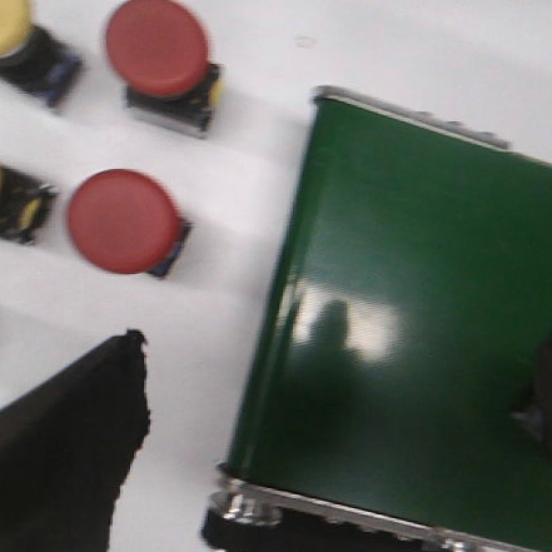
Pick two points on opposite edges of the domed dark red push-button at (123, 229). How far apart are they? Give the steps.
Real span ≈ 3.6 cm
Edge pixels: (104, 268), (149, 177)
Span in the image = √((149 − 104)² + (268 − 177)²) = 102 px
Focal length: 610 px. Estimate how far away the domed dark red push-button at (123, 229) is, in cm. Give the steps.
Depth = focal length × real span ÷ span in the image = 610 × 3.6 ÷ 102 = 21.5 cm
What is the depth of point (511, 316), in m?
0.244
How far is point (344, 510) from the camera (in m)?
0.224
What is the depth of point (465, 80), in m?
0.326
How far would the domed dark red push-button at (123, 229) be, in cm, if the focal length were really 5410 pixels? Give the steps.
Depth = focal length × real span ÷ span in the image = 5410 × 3.6 ÷ 102 = 190.9 cm
